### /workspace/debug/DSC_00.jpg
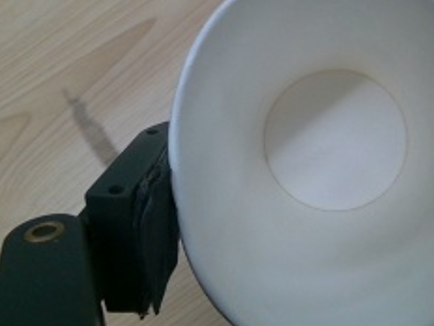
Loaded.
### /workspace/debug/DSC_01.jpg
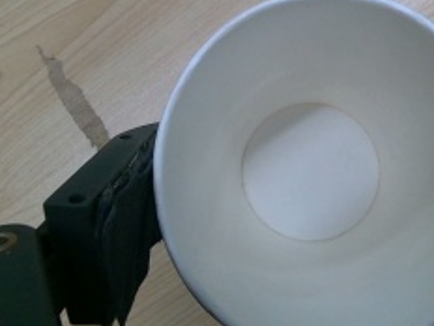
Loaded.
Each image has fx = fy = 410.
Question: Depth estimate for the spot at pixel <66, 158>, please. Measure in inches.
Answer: Roughly 6.9 in.

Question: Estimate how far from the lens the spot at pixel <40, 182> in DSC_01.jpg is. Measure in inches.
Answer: The camera is 7.0 in from the spot at pixel <40, 182> in DSC_01.jpg.

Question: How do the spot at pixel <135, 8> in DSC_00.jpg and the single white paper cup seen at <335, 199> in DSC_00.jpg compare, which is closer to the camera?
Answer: The single white paper cup seen at <335, 199> in DSC_00.jpg is closer to the camera.

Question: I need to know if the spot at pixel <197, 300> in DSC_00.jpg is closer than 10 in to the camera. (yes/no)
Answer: Yes.

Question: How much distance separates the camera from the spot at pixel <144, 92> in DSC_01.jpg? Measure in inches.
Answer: I'd estimate 6.8 in.

